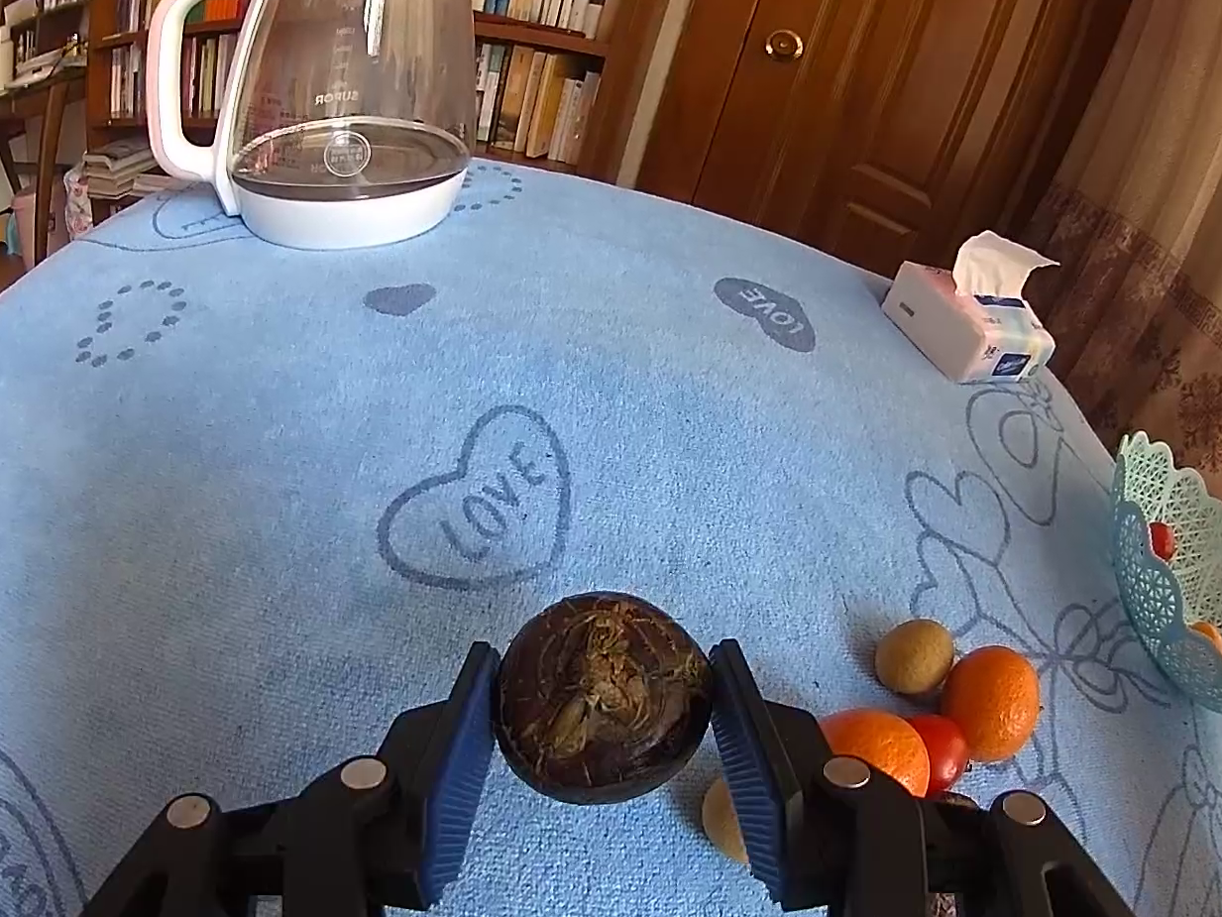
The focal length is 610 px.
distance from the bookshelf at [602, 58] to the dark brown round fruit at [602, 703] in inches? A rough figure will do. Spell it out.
Forty-four inches
